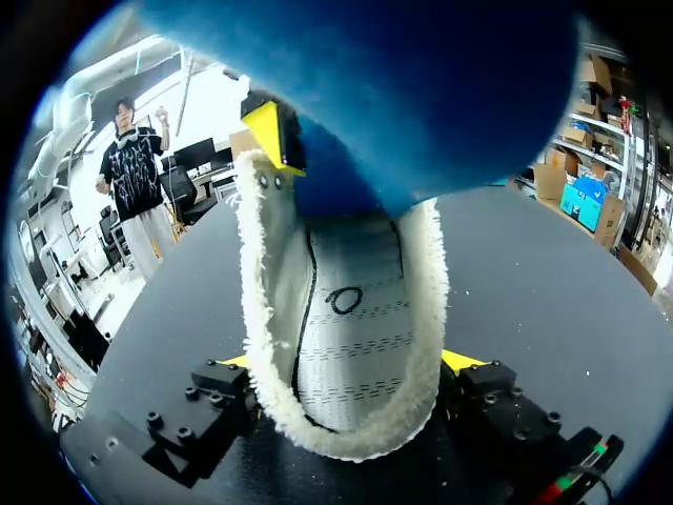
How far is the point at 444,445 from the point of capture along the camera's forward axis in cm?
6.8

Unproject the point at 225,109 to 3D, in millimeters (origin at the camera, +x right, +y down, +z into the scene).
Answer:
(-1708, -2176, 2068)

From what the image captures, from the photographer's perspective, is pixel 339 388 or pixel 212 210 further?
pixel 212 210

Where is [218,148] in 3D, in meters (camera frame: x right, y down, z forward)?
(-1.827, -1.662, 2.318)

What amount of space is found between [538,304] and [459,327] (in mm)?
78

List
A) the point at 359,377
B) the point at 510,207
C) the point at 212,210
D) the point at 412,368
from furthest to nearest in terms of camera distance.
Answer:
1. the point at 212,210
2. the point at 510,207
3. the point at 359,377
4. the point at 412,368

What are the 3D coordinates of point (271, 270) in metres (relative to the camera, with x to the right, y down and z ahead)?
(-0.037, 0.001, 0.099)

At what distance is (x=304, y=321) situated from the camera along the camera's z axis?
111mm

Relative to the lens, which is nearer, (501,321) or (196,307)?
(501,321)

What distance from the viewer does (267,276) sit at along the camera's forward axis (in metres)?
0.093

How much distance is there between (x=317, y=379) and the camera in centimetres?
8.3

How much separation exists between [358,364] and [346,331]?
0.065 ft

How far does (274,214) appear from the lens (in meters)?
0.112

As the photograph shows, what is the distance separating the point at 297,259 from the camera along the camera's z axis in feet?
0.441

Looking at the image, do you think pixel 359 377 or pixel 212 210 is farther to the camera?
pixel 212 210

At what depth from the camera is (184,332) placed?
13.5 cm

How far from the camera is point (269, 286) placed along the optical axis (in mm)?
93

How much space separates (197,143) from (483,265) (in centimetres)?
318.8

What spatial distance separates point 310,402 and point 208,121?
3.494 m

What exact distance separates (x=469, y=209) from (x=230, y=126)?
3239 millimetres

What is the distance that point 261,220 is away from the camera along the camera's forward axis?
0.094 meters

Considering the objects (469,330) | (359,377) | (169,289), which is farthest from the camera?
(169,289)

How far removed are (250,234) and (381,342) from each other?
75mm
